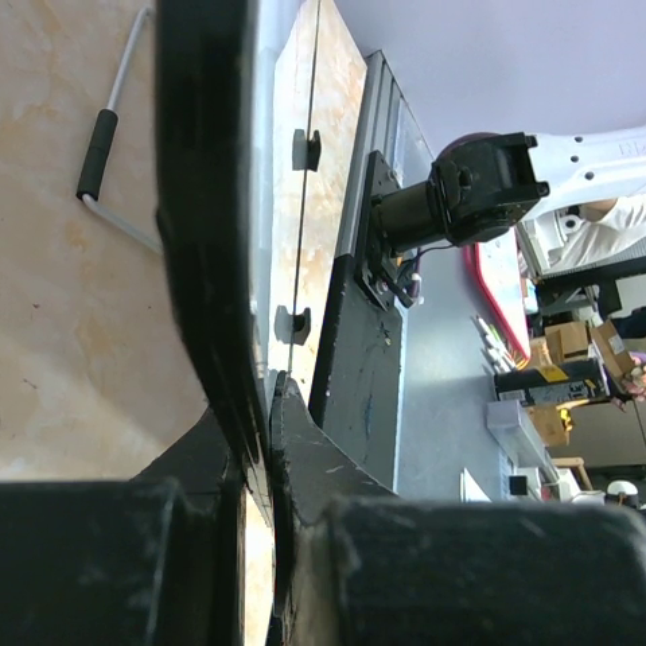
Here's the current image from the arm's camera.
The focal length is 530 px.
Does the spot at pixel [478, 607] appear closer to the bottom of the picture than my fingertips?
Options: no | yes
yes
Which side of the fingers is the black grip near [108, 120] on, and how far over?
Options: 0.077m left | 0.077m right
0.077m left
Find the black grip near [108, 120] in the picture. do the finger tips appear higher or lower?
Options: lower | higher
lower
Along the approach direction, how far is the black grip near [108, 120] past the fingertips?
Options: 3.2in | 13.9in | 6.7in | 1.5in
6.7in
